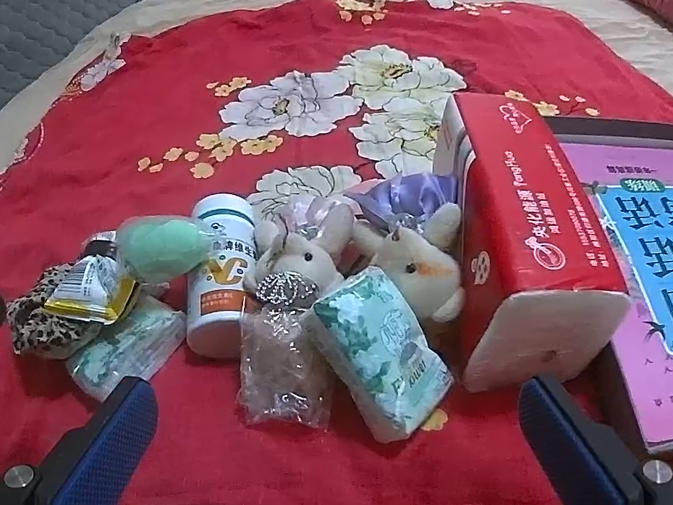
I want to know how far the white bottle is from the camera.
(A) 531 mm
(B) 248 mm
(B) 248 mm
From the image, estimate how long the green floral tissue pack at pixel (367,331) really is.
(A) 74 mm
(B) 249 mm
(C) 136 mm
(A) 74 mm
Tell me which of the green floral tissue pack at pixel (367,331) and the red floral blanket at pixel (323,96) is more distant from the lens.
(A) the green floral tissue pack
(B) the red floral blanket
(B) the red floral blanket
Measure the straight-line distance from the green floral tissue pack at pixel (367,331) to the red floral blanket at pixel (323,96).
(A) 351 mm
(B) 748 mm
(A) 351 mm
